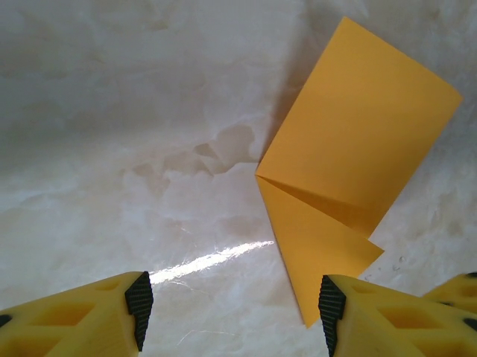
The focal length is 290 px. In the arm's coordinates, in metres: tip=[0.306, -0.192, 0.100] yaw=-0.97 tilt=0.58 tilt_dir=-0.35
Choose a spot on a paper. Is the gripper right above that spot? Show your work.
Paper: at (370, 111)
Going straight down, the gripper lands at: (165, 222)
Gap right in the picture ≈ 0.125 m
Gap up in the picture ≈ 0.065 m
Picture right, in the arm's axes = (cos(yaw), sin(yaw)) = (cos(-0.97), sin(-0.97)) = (0.565, -0.825)
Picture up, in the arm's axes = (-sin(yaw), cos(yaw)) = (0.825, 0.565)
Move = gap right × picture right + gap up × picture up = 0.125 × (0.565, -0.825) + 0.065 × (0.825, 0.565) = (0.124, -0.066) m
Target = tip + move = (0.306, -0.192) + (0.124, -0.066) = (0.430, -0.258) m
Length of the move = √(0.124² + (-0.066)²) = 0.140 m
Lined up (within 0.02 m)? 0.140 ≥ 0.02, so no
